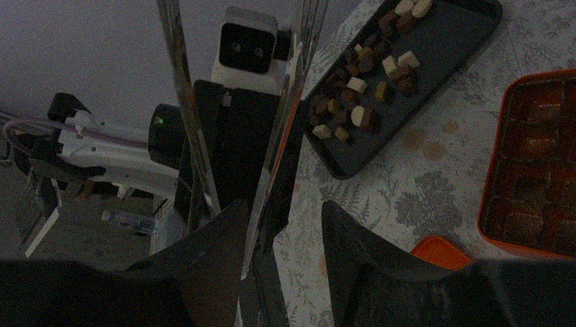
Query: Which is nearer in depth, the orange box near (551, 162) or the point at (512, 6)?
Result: Looks like the orange box near (551, 162).
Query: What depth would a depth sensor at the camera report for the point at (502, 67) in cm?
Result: Around 41.7 cm.
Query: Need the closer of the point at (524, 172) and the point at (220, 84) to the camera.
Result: Going with the point at (220, 84).
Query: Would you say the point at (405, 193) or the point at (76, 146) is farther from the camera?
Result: The point at (405, 193) is further.
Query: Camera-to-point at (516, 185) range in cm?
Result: Estimated at 33.4 cm.
